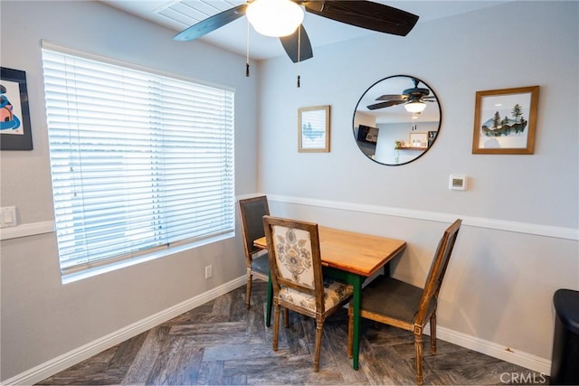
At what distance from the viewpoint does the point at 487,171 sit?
2051 mm

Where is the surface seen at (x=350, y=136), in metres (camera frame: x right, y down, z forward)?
(0.55, -0.51, 2.64)

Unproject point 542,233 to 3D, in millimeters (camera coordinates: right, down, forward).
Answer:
(1639, 264, 1900)

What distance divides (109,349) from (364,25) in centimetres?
272

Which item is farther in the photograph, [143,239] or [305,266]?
[143,239]

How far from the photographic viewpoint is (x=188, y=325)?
2.49 m

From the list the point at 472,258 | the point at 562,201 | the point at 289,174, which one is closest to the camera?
the point at 562,201

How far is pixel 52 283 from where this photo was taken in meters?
1.88

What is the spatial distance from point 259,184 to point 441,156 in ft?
6.29

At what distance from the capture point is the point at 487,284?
6.94 ft

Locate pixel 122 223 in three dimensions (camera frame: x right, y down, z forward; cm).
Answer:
(-129, 24, 227)

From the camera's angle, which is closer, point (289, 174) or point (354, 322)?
point (354, 322)

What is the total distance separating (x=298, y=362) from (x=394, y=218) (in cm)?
134

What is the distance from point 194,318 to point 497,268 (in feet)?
8.01

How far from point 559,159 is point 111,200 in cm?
303

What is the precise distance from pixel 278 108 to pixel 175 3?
1.38 meters

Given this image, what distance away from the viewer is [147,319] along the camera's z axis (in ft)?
7.91

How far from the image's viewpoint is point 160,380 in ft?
6.22

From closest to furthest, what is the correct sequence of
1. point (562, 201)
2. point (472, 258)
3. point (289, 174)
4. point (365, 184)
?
point (562, 201) < point (472, 258) < point (365, 184) < point (289, 174)

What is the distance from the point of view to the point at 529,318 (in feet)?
6.51

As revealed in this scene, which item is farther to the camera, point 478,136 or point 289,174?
point 289,174

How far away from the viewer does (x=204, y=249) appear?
9.33ft

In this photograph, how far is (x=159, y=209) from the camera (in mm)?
2508
